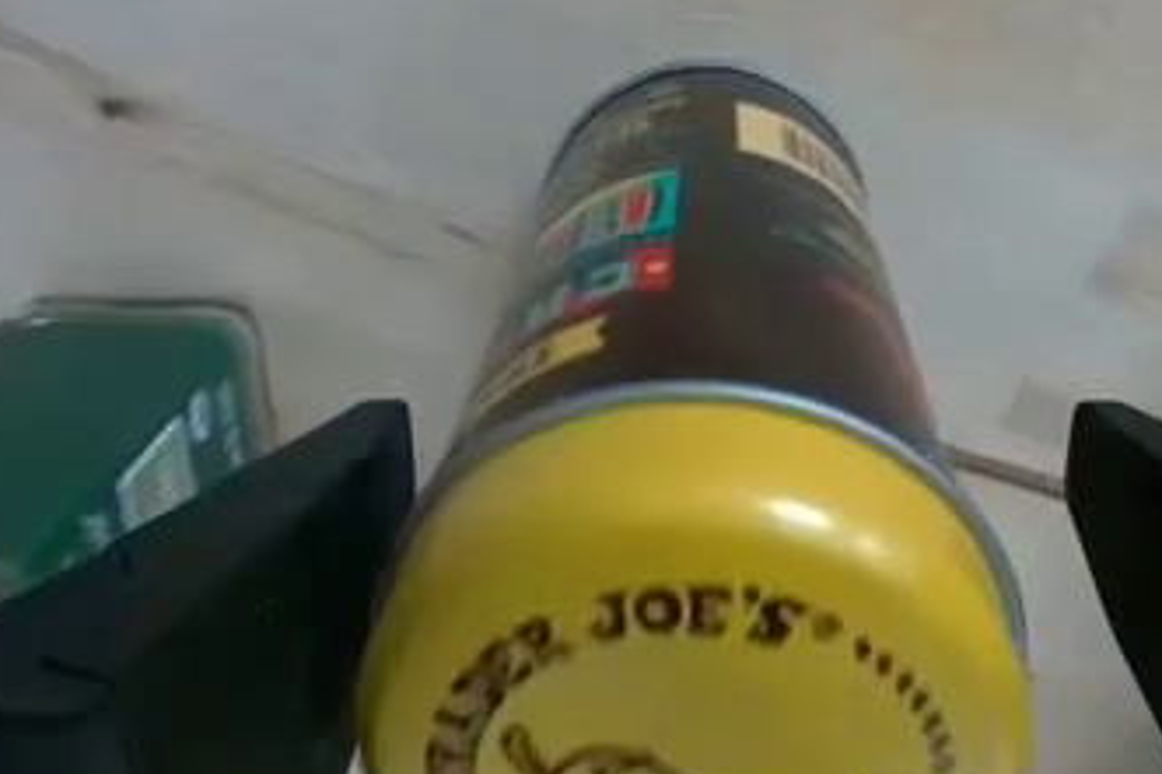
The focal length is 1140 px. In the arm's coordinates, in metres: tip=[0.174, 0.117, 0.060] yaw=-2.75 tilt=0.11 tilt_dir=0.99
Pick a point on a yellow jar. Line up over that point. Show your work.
Yellow jar: pixel (708, 320)
Going straight down, the gripper lands at: (747, 448)
Error right in the image ≈ -0.004 m
Error up in the image ≈ 0.020 m
Image right, in the arm's axes = (cos(yaw), sin(yaw)) = (cos(-2.75), sin(-2.75)) = (-0.924, -0.382)
Image up, in the arm's axes = (-sin(yaw), cos(yaw)) = (0.382, -0.924)
Move = error right × image right + error up × image up = -0.004 × (-0.924, -0.382) + 0.020 × (0.382, -0.924) = (0.011, -0.017) m
Target = tip + move = (0.174, 0.117) + (0.011, -0.017) = (0.185, 0.100) m
Length of the move = √(0.011² + (-0.017)²) = 0.02025 m
Lined up to begin with (within 0.02 m)? 0.02025 ≥ 0.02, so no
